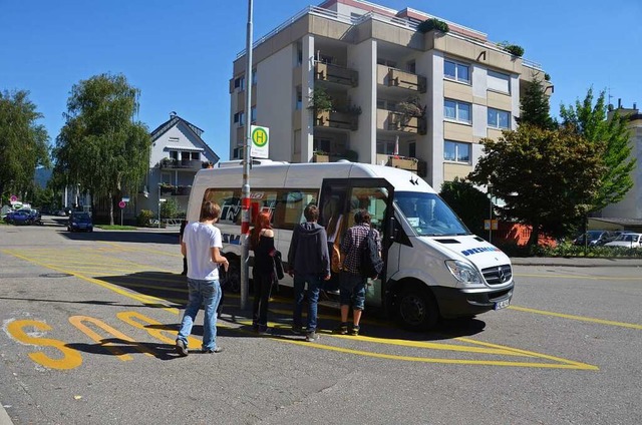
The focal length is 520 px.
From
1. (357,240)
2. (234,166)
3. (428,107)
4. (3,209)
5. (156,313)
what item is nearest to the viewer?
(357,240)

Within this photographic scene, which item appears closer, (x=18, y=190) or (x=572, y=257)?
(x=572, y=257)

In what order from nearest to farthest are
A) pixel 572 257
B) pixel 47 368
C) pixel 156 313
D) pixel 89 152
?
pixel 47 368
pixel 156 313
pixel 572 257
pixel 89 152

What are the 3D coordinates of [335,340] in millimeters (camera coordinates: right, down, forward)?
(188, 1653, 6684)

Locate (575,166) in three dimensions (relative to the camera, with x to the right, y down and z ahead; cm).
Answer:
(1131, -203, 2300)

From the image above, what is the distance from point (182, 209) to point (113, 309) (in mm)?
49932

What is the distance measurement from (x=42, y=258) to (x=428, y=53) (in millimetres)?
25237

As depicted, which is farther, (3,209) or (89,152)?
(3,209)

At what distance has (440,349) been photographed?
21.0 feet

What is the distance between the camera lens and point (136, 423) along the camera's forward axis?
3.96 meters

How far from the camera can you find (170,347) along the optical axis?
241 inches

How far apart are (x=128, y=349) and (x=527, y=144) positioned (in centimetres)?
2162

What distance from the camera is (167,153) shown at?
196 feet

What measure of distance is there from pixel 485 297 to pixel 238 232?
4.91 m

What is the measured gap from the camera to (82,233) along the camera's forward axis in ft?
116

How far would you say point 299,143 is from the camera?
30828mm

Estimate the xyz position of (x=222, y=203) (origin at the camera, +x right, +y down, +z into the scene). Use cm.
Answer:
(-199, -17, 1040)

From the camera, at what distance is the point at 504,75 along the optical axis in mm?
36938

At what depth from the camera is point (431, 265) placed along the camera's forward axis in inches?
275

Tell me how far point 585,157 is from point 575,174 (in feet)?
2.81

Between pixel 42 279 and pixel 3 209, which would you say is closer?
pixel 42 279

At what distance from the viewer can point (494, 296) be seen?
23.0 ft

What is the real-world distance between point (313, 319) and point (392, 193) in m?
2.25
